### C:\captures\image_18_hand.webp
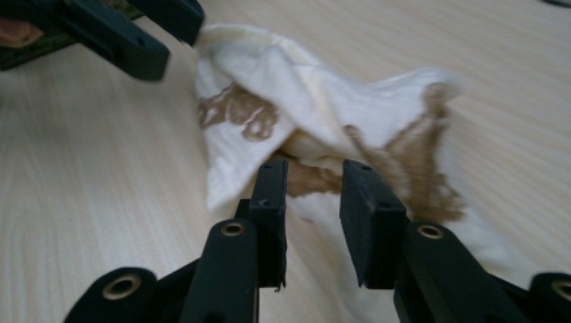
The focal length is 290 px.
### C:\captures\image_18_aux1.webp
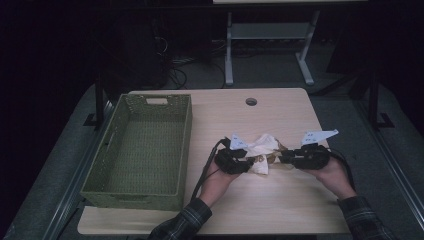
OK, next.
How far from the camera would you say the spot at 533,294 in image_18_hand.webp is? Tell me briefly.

Roughly 0.055 m from the viewpoint.

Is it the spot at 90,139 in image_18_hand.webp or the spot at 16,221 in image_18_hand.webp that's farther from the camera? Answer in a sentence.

The spot at 90,139 in image_18_hand.webp is deeper.

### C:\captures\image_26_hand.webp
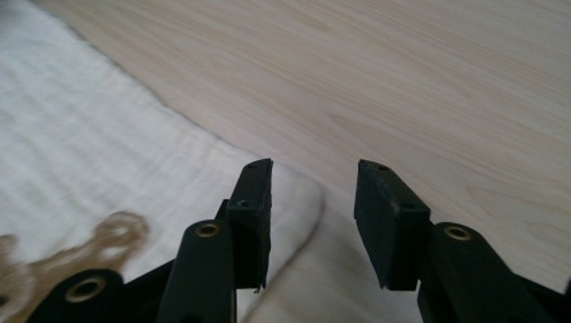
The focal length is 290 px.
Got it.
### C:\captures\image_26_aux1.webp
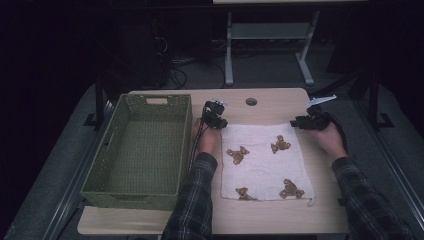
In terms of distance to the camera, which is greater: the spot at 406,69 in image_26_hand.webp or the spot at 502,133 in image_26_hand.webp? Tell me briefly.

Farther: the spot at 406,69 in image_26_hand.webp

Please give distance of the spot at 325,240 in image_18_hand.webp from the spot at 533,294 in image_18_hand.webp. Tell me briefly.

Roughly 0.105 m in a straight line.

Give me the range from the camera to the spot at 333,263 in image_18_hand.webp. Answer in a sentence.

The depth is 0.149 m.

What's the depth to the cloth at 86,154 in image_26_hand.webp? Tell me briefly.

Maybe 0.154 m.

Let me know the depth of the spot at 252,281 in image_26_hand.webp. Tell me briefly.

0.075 m, roughly.

